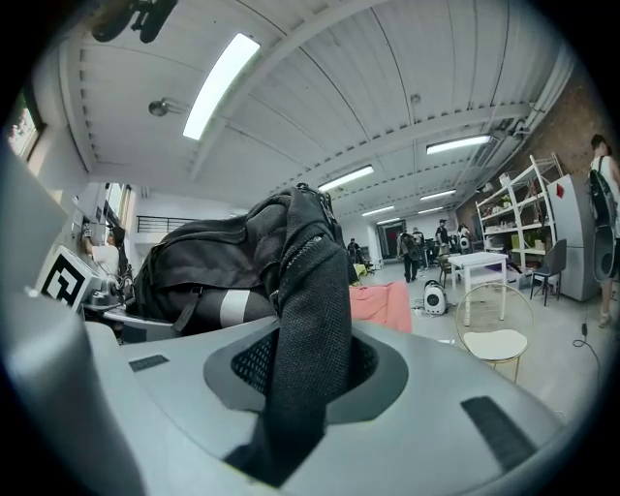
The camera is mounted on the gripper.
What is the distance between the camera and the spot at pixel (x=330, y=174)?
3.04m
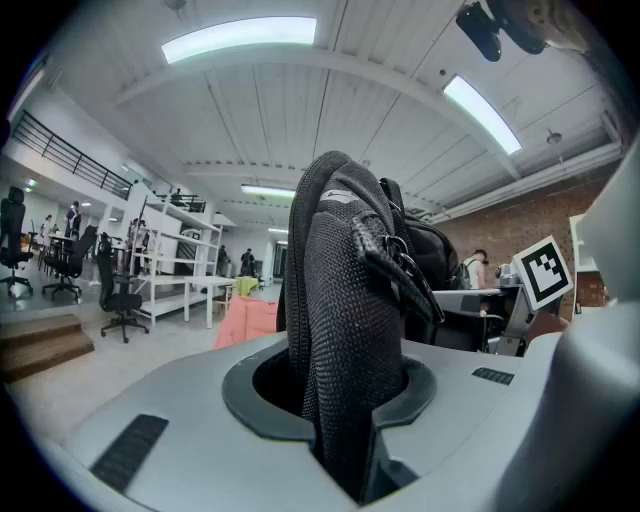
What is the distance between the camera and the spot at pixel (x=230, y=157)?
2.21m
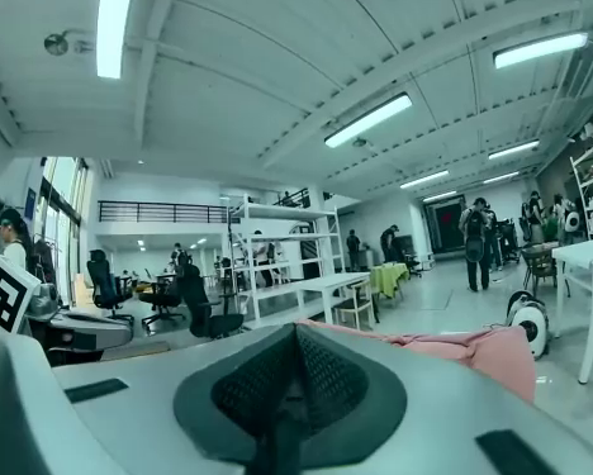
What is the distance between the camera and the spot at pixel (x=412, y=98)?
2.00m
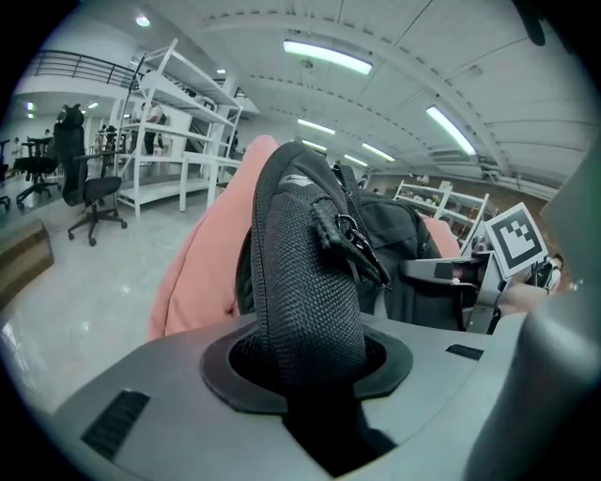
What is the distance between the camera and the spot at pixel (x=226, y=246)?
0.16m
